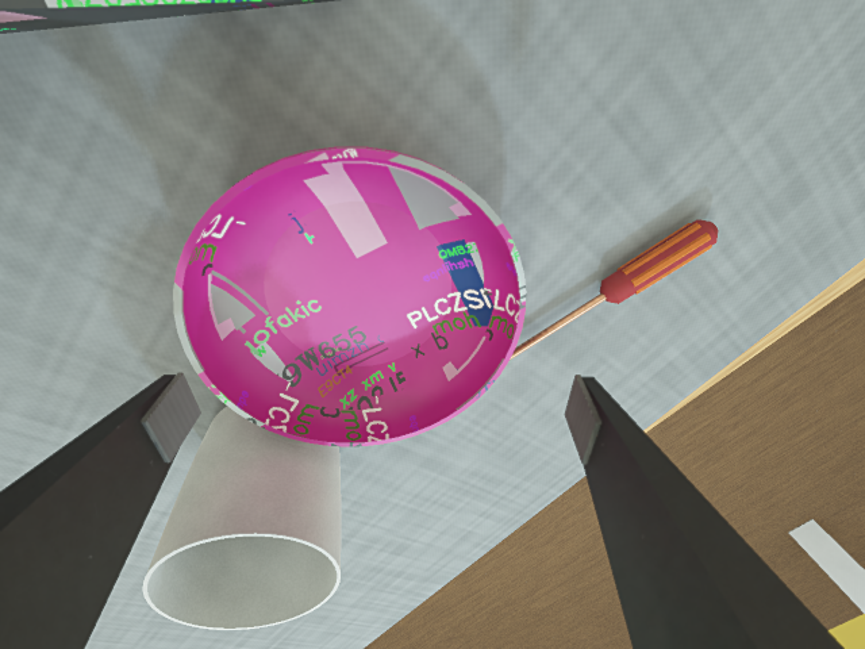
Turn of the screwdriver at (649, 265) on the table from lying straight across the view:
34 deg
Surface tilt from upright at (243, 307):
55 deg
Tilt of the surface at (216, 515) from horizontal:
90 deg
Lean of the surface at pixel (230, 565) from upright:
1 deg
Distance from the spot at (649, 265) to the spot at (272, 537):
19 cm
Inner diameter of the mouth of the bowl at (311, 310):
10 cm
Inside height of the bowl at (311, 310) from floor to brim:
2 cm
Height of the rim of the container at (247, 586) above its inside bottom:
5 cm
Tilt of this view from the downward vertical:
34 deg
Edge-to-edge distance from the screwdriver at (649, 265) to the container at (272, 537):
4 cm
